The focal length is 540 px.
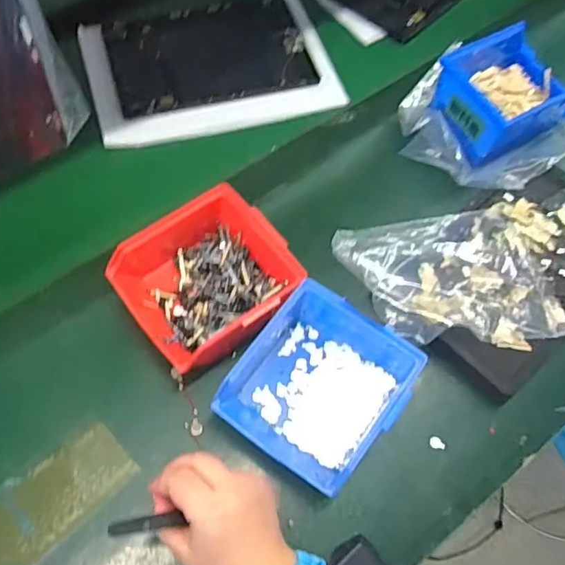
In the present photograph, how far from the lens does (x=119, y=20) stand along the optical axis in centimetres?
68.5

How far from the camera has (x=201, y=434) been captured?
0.45 meters

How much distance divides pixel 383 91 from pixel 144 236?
35.0 centimetres

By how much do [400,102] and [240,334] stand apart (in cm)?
36.4

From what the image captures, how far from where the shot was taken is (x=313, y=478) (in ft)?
1.34

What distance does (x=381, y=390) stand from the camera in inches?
18.92

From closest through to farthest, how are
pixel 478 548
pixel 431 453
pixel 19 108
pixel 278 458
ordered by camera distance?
1. pixel 19 108
2. pixel 278 458
3. pixel 431 453
4. pixel 478 548

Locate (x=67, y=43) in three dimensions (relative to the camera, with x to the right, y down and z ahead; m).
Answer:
(-0.262, -0.284, 0.672)

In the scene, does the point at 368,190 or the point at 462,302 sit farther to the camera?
the point at 368,190

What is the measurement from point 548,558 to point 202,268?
92.0 cm

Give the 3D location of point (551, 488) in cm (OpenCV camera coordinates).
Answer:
(53.2, 41.5, 108.4)

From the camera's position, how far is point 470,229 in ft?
1.83

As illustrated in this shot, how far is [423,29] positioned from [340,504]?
583mm

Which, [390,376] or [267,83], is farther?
[267,83]

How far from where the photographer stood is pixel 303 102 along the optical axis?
64.5 cm

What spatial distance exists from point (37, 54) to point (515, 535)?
1.12 metres

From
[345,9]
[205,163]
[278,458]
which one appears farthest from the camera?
[345,9]

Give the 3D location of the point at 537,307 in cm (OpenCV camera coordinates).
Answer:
(23.5, 2.7, 52.4)

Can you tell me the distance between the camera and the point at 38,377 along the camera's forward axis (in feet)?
1.48

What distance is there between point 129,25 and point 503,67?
1.439ft

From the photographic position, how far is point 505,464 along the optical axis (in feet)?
1.51

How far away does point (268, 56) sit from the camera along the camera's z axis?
682 mm
